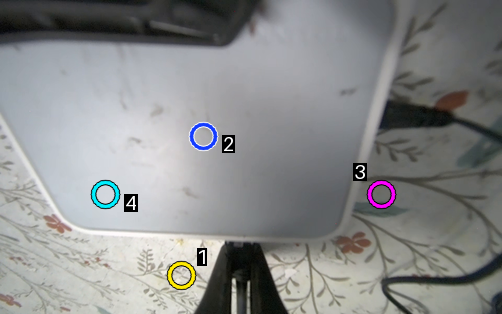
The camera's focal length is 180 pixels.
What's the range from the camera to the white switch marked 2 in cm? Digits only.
5.4

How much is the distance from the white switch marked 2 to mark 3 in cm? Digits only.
7.9

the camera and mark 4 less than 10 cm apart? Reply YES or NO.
YES.

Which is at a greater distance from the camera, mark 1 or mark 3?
mark 1

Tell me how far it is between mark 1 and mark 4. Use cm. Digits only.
7.7

